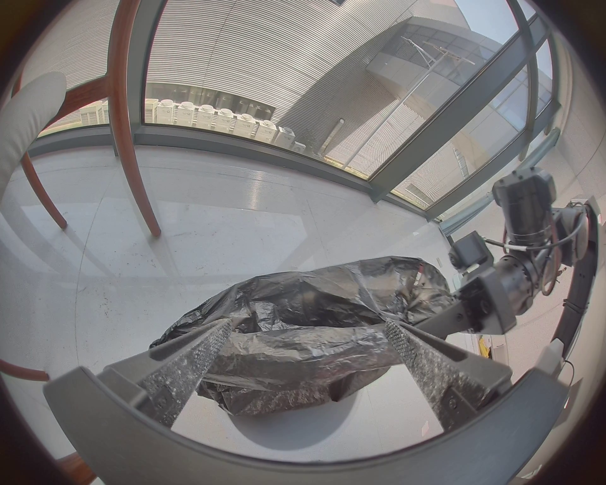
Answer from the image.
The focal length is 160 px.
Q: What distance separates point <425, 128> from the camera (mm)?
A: ~778 mm
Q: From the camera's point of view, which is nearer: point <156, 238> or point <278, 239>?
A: Point <156, 238>
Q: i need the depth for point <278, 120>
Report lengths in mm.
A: ~637 mm
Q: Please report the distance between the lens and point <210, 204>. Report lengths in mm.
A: ~517 mm
